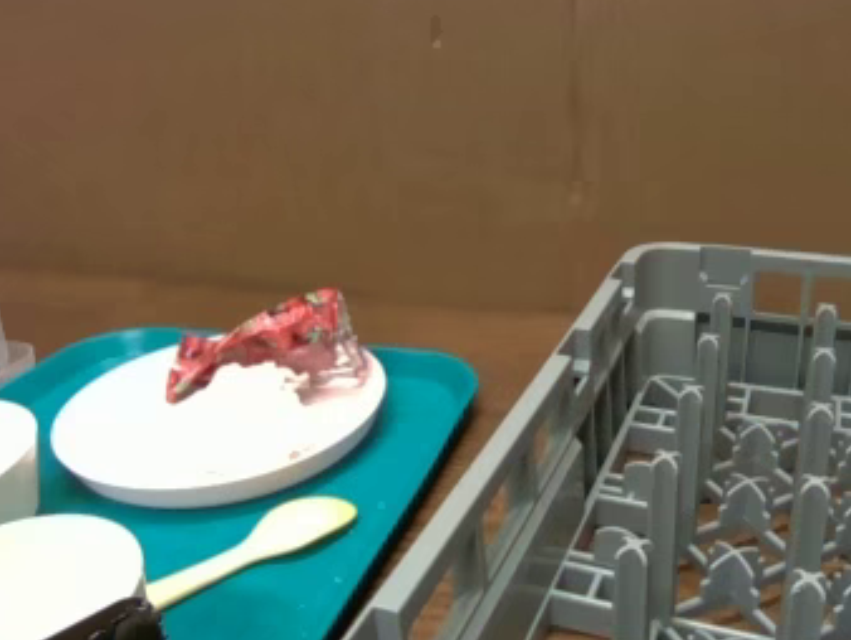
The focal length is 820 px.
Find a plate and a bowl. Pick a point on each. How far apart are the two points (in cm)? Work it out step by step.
Plate: at (220, 449), depth ≈ 46.1 cm
Bowl: at (23, 578), depth ≈ 26.3 cm
Difference in the image plane ≈ 2.4 cm
Depth difference = 46.1 - 26.3 = 19.8 cm
Distance = sqrt(difference in the image plane^2 + depth difference^2) = sqrt(2.4^2 + 19.8^2) = 19.9 cm
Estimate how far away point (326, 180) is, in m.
0.660
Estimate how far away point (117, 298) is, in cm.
70.6
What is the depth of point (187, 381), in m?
0.504
